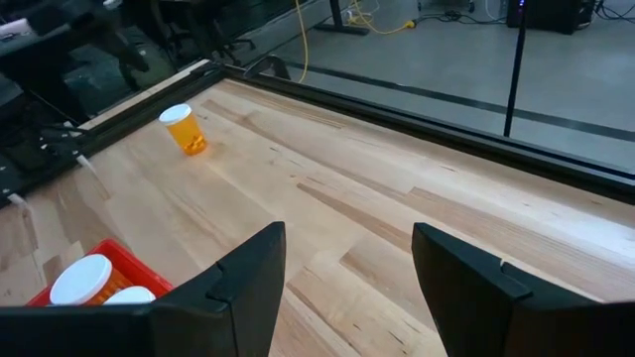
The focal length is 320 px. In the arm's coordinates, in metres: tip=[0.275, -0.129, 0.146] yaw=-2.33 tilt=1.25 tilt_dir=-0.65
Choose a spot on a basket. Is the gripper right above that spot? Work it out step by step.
Basket: at (135, 269)
Going straight down, the gripper lands: below the image
Error right in the image ≈ -0.205 m
Error up in the image ≈ 0.084 m
Image right, in the arm's axes = (cos(yaw), sin(yaw)) = (cos(-2.33), sin(-2.33)) = (-0.688, -0.725)
Image up, in the arm's axes = (-sin(yaw), cos(yaw)) = (0.725, -0.688)
Move = error right · image right + error up · image up = -0.205 · (-0.688, -0.725) + 0.084 · (0.725, -0.688) = (0.202, 0.091) m
New position = tip + move = (0.275, -0.129) + (0.202, 0.091) = (0.477, -0.038) m
Distance to move = √(0.202² + 0.091²) = 0.222 m
Lined up (within 0.02 m)? 0.222 ≥ 0.02, so no
